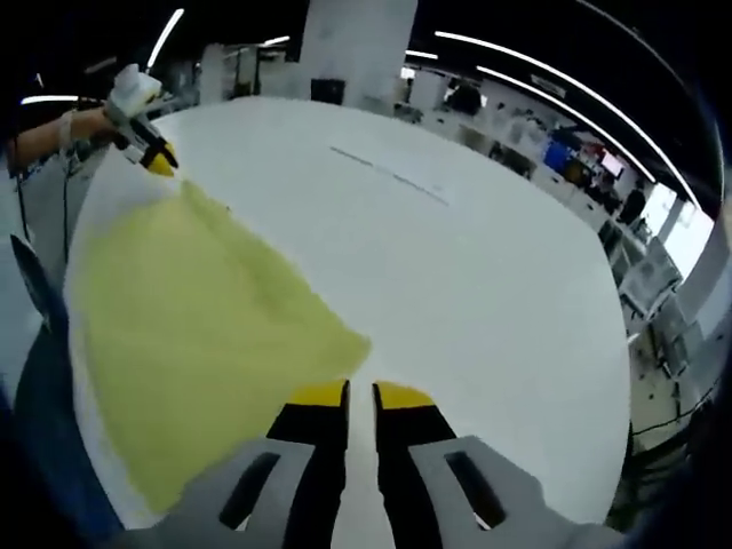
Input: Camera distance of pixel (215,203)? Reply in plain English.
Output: The depth is 27.6 cm.
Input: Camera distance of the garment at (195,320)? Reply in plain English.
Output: The depth is 16.3 cm.
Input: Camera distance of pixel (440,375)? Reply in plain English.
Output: The depth is 16.9 cm.
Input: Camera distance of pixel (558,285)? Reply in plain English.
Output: The depth is 28.0 cm.
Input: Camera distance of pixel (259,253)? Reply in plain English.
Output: The depth is 22.3 cm.
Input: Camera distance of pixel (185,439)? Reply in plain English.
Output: The depth is 10.0 cm.
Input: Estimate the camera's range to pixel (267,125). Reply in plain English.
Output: About 63.2 cm.
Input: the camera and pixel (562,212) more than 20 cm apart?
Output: Yes.
